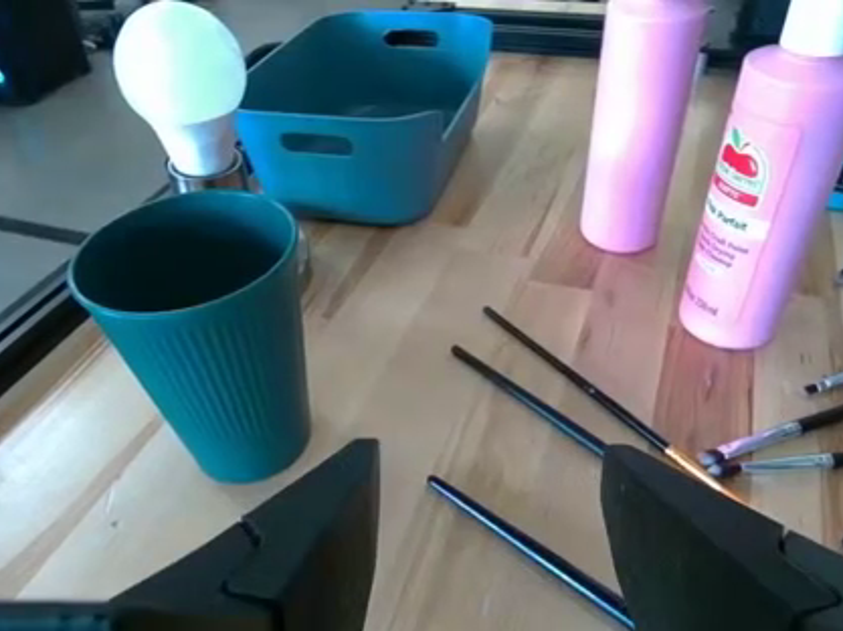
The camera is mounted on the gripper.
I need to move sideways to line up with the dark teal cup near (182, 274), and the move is 11.8 centimeters to the left.
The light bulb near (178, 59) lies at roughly 29.0 centimeters from the camera.
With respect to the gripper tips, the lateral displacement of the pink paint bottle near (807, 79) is 12.9 centimeters to the right.
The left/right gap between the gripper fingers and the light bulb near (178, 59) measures 12.6 centimeters to the left.
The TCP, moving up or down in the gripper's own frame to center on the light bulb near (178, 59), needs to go 8.6 centimeters up.
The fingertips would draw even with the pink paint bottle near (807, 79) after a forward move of 17.0 centimeters.
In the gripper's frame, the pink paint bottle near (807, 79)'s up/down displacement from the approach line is 7.4 centimeters up.
